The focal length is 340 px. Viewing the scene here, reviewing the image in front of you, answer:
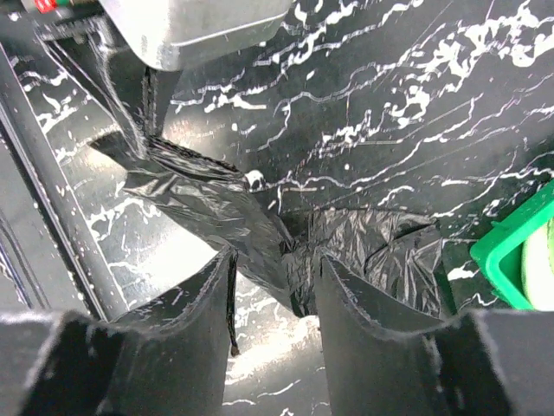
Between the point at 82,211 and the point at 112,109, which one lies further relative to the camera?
the point at 82,211

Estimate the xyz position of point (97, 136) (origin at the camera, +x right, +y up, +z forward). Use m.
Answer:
(-0.199, 0.082, 0.366)

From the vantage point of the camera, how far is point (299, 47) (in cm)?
34.9

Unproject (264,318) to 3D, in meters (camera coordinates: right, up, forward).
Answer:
(-0.018, -0.120, 0.382)

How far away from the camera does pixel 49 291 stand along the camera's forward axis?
386mm

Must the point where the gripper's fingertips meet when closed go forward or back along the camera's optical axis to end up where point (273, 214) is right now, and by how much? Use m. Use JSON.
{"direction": "forward", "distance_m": 0.220}

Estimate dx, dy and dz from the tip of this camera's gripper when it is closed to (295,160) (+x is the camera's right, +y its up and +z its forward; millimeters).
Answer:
(18, 73, 213)

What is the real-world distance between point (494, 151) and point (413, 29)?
0.153m

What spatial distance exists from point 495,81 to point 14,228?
0.546m

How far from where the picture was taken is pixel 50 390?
3.2cm

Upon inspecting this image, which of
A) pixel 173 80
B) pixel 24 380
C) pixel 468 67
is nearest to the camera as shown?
pixel 24 380

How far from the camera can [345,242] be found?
367 millimetres

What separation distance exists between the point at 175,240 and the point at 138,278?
62 millimetres

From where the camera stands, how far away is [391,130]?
35.5 centimetres

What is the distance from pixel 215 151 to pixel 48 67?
0.202 metres

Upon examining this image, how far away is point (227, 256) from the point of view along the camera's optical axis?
0.132m

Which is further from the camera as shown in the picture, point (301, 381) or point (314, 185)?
point (301, 381)

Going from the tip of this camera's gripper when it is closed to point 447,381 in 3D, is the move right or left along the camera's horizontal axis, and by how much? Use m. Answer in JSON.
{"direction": "right", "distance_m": 0.021}

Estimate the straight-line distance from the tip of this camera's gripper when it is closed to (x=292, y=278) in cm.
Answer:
23.0

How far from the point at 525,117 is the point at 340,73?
0.197m

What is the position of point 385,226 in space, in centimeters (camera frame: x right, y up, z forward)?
(11.3, -1.6, 36.4)

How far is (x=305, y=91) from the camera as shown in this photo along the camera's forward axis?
0.354 metres

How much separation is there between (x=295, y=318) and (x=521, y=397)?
366 mm

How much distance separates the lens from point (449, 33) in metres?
0.343

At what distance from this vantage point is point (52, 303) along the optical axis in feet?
1.271

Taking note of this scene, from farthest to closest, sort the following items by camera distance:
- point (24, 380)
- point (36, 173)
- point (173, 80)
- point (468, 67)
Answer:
1. point (36, 173)
2. point (468, 67)
3. point (173, 80)
4. point (24, 380)

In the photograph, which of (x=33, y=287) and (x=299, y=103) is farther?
(x=33, y=287)
